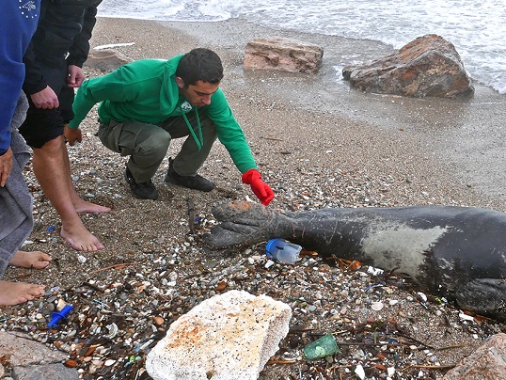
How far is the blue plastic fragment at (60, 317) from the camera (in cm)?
285.7
